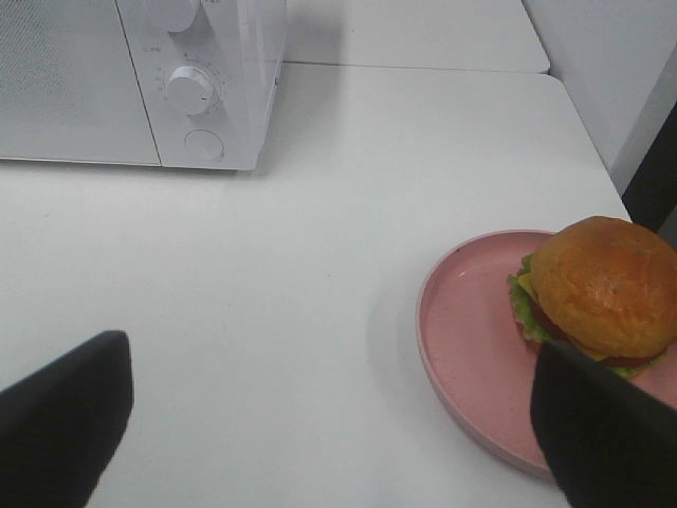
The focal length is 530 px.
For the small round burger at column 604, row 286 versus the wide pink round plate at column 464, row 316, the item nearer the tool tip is the small round burger.
